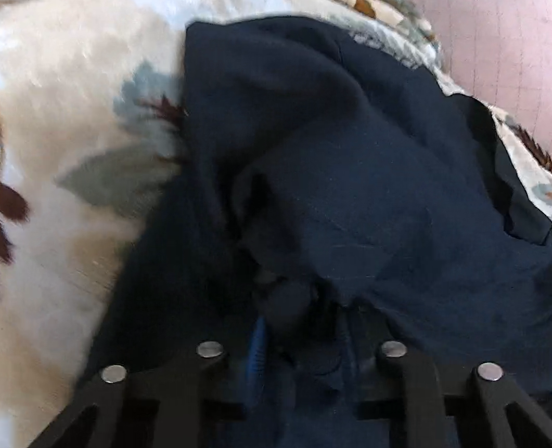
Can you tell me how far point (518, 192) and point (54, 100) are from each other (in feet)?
1.147

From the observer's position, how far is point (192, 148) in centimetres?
12.7

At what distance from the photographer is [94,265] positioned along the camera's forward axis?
11.0 centimetres

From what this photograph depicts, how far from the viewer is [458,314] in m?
0.165

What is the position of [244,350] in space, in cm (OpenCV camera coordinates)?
(-0.9, 3.4, 8.2)

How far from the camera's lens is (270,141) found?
126 mm

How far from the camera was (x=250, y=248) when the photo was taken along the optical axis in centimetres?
10.9

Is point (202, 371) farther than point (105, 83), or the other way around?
point (105, 83)

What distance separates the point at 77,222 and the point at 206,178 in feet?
0.187

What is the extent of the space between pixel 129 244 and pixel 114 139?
51 mm

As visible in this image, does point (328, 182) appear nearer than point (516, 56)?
Yes

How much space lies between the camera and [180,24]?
0.166m

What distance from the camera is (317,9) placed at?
23.9 centimetres

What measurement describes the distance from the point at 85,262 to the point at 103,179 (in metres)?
0.037

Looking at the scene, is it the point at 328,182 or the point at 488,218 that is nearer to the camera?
the point at 328,182

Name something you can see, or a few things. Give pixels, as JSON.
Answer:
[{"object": "dark navy garment", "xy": [369, 188]}]

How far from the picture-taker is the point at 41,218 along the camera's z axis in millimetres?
105

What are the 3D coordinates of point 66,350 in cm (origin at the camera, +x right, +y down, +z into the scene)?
(-8.0, 4.9, 9.6)
